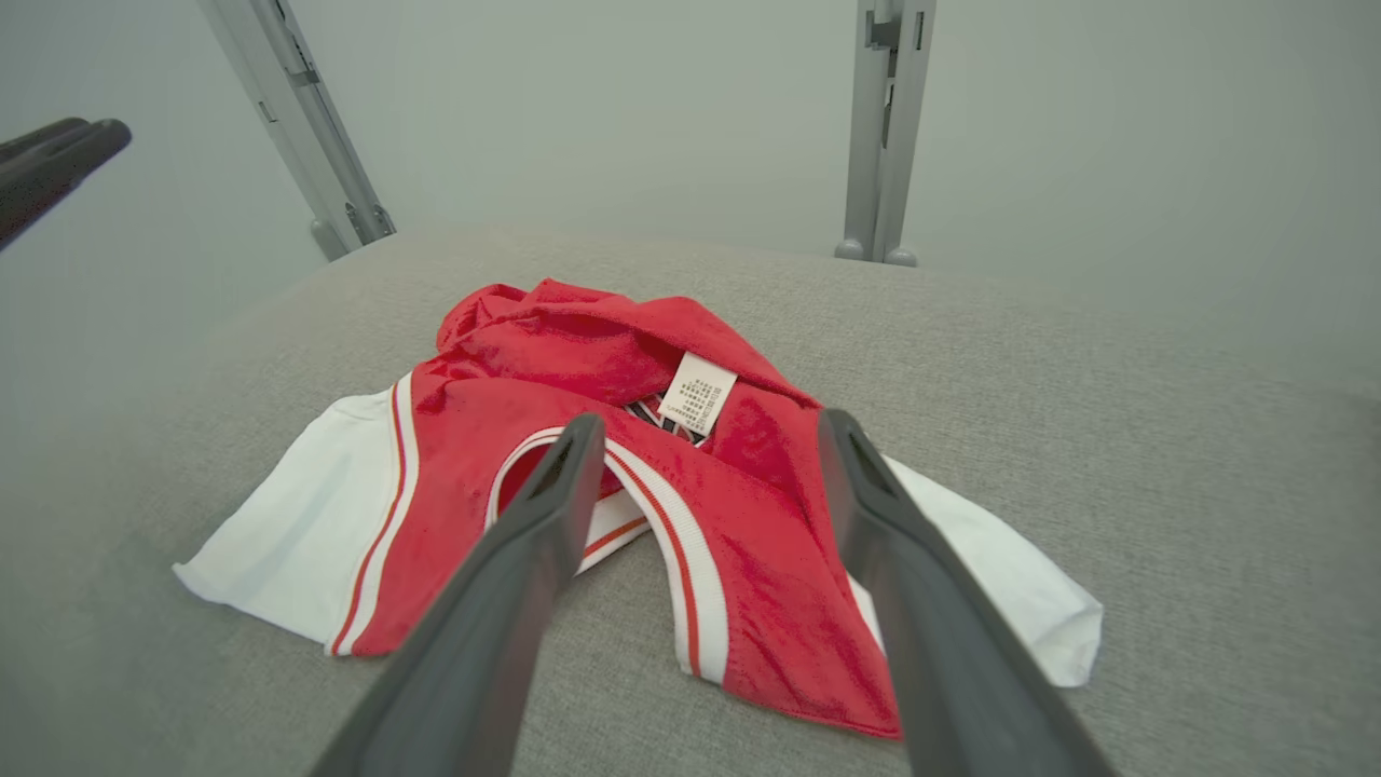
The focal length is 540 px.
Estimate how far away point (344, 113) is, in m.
1.005
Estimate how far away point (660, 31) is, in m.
0.668
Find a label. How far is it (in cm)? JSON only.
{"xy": [697, 393], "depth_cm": 24.6}
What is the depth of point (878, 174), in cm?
65.8
